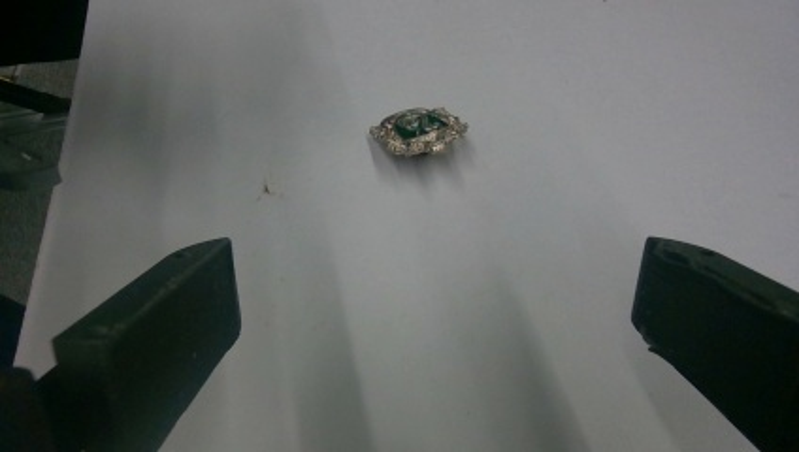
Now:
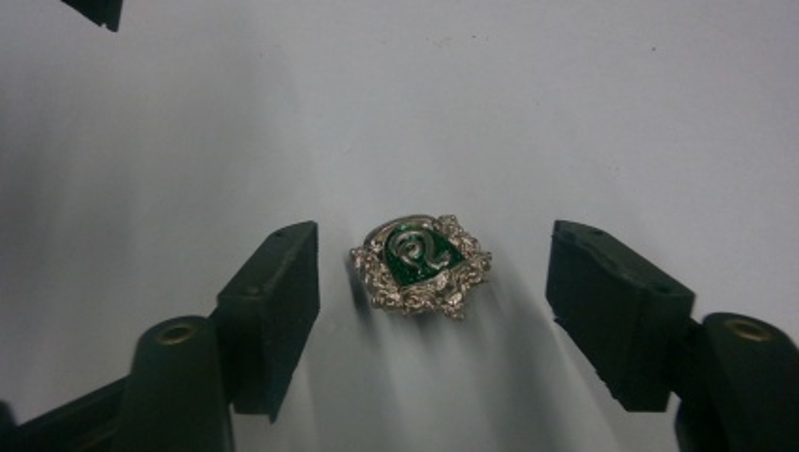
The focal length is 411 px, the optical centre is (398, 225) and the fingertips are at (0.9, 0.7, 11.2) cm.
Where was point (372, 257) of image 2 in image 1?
[386, 129]
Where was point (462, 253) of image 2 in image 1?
[448, 124]
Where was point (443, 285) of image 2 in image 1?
[433, 138]
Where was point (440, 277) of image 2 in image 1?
[431, 134]
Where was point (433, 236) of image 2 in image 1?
[428, 116]
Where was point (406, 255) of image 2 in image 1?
[409, 125]
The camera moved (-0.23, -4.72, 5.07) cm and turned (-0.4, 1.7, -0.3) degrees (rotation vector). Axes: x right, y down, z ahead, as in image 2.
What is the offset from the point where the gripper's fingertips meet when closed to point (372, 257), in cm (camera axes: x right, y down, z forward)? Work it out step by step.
In image 1: (386, 129)
Lens distortion: small
Corrected for the turn = (386, 129) rotated by (0.4, -1.7, 0.3) degrees = (374, 126)
Parallax in y = 126 − 257 = -131 px
Pixels from centre = 126 − 225 = -99 px
Depth = (focal length × move down − pixels from centre × move ahead) / parallax = (411 × (-4.72) − (-99) × 5.07) / (-131) = (-1939.92 − (-501.93)) / (-131) = -1437.99 / (-131) = 11.0 cm
Right of the camera = (x − centre x) × depth / focal length = (372 − 398) × 11.0 / 411 = -0.7 cm
Down from the camera = (y − centre y) × depth / focal length = (257 − 225) × 11.0 / 411 = 0.9 cm
Offset = (right, down, depth) − fingertips = (-0.7, 0.9, 11.0) − (0.9, 0.7, 11.2) = (-1.6, 0.2, -0.2) cm
Is that point where the fingertips would close? yes
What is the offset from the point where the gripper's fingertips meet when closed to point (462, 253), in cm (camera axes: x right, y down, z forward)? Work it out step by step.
In image 1: (448, 124)
Lens distortion: small
Corrected for the turn = (448, 124) rotated by (0.4, -1.7, 0.3) degrees = (436, 122)
Parallax in y = 122 − 253 = -131 px
Pixels from centre = 122 − 225 = -103 px
Depth = (focal length × move down − pixels from centre × move ahead) / parallax = (411 × (-4.72) − (-103) × 5.07) / (-131) = (-1939.92 − (-522.21)) / (-131) = -1417.71 / (-131) = 10.8 cm
Right of the camera = (x − centre x) × depth / focal length = (462 − 398) × 10.8 / 411 = 1.7 cm
Down from the camera = (y − centre y) × depth / focal length = (253 − 225) × 10.8 / 411 = 0.7 cm
Offset = (right, down, depth) − fingertips = (1.7, 0.7, 10.8) − (0.9, 0.7, 11.2) = (0.8, 0.0, -0.4) cm
Is that point where the fingertips would close? yes
